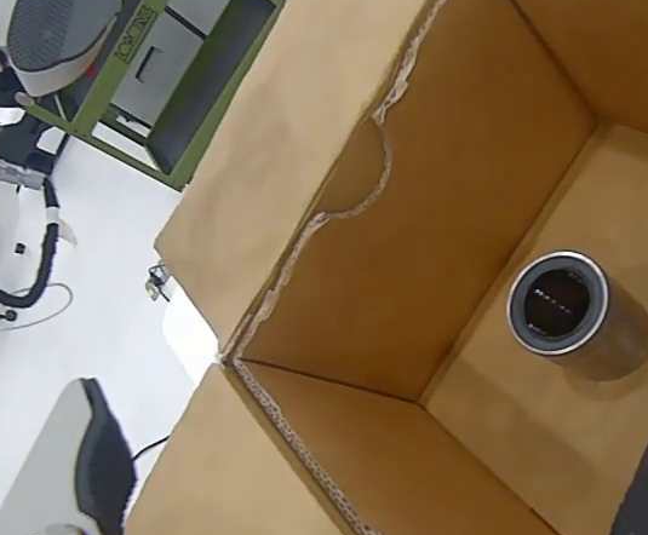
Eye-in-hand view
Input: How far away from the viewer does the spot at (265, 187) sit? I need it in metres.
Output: 0.323 metres.
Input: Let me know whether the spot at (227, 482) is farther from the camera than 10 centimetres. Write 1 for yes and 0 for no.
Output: 1
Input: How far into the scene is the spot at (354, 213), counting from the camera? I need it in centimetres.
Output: 30.0 centimetres.
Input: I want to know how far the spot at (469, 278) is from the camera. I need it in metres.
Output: 0.363 metres.
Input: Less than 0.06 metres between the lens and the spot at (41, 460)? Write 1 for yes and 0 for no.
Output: 0
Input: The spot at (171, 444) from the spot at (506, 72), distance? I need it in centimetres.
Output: 26.5 centimetres.
